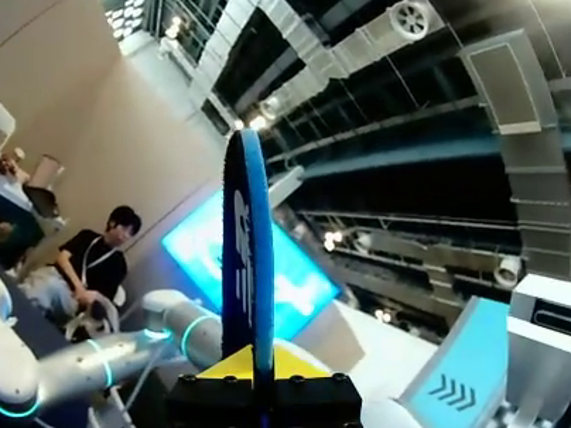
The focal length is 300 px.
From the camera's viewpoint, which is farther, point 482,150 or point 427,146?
point 427,146

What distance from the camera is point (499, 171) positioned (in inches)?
169.94

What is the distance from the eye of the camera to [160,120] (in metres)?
2.14

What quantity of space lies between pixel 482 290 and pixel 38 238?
760.7 cm

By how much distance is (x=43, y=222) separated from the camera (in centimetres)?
153.3

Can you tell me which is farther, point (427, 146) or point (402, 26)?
point (427, 146)

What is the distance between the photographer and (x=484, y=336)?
1711 millimetres

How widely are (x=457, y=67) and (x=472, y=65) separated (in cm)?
29.9

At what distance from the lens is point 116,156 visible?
198.7 cm

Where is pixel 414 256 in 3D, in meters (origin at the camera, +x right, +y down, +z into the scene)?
(3.168, 0.993, 6.786)

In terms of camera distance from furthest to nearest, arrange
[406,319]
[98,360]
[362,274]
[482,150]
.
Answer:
[362,274] → [406,319] → [482,150] → [98,360]

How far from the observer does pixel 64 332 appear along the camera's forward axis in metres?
1.13

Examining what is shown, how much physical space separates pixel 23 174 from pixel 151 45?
742.8 cm

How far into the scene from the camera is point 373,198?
22.370 feet

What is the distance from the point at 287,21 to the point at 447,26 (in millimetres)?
2606

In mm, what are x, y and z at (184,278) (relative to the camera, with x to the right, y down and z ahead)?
(-712, 457, 1997)

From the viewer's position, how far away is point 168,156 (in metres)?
2.12
